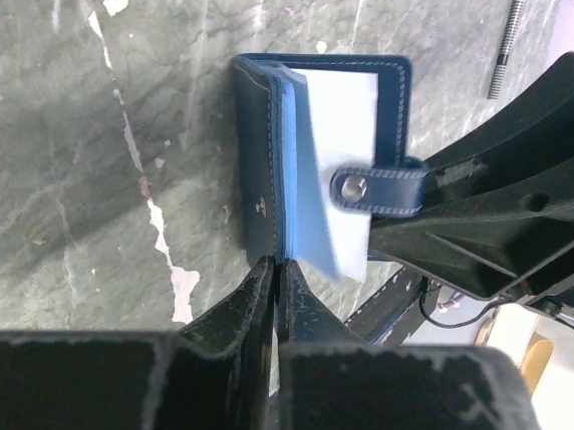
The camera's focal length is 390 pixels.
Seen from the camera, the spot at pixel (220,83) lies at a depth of 18 centimetres.
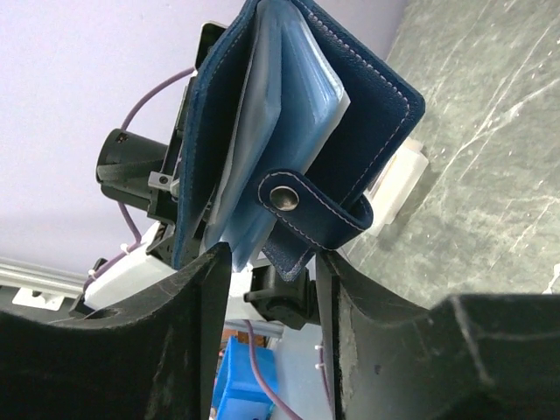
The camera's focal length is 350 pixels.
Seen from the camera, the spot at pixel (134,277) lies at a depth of 42 centimetres.
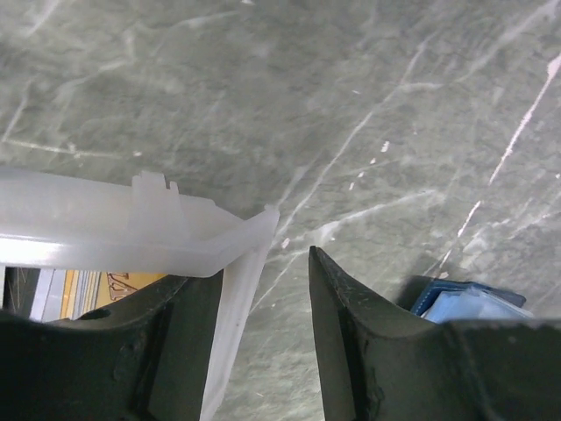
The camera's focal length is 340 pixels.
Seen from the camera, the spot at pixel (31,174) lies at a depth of 14 centimetres.
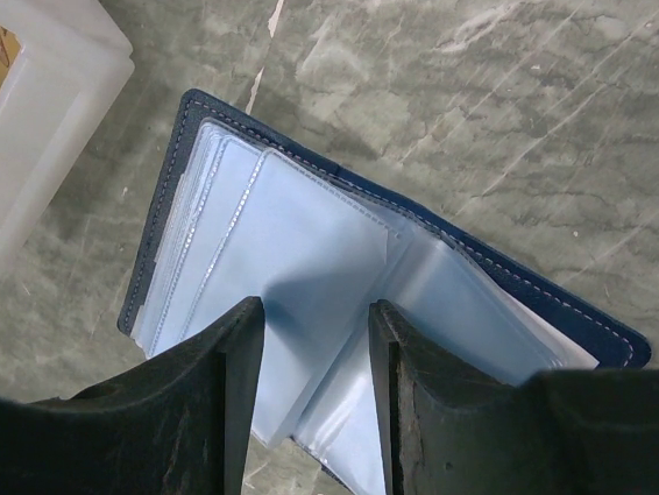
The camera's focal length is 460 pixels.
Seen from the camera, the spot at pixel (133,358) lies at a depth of 21 centimetres.
